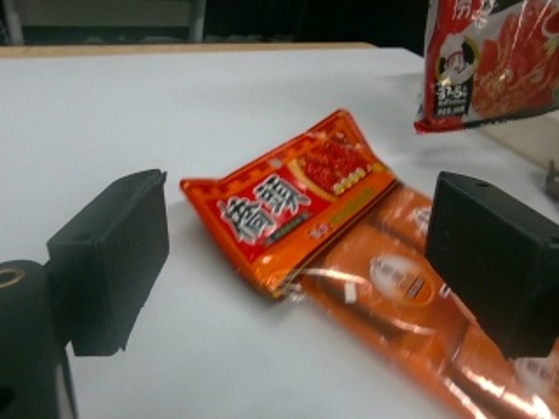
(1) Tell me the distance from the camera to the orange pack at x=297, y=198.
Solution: 10.2 inches.
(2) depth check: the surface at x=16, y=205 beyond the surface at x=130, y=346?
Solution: Yes.
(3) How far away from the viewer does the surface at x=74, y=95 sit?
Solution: 12.3 inches.
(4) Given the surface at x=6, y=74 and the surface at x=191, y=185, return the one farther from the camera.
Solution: The surface at x=6, y=74.
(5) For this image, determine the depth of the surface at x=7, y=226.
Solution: 7.7 inches.
